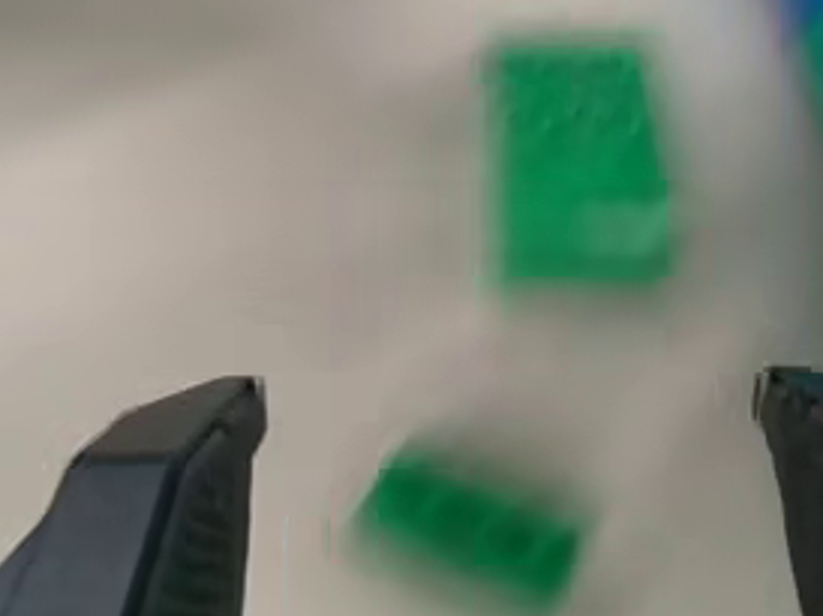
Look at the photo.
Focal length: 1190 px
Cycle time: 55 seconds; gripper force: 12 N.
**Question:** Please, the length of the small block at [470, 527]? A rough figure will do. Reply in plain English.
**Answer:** 3 centimetres or so.

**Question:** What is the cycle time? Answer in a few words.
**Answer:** 55 seconds

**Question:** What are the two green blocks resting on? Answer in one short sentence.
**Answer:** They are resting on a pale, plain surface.

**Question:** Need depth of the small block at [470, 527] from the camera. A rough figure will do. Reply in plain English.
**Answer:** Roughly 18 centimetres.

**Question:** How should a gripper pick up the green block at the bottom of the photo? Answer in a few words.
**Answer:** Grip it gently by opposite sides.

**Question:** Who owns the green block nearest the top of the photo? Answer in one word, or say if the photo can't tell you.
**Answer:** Unknown

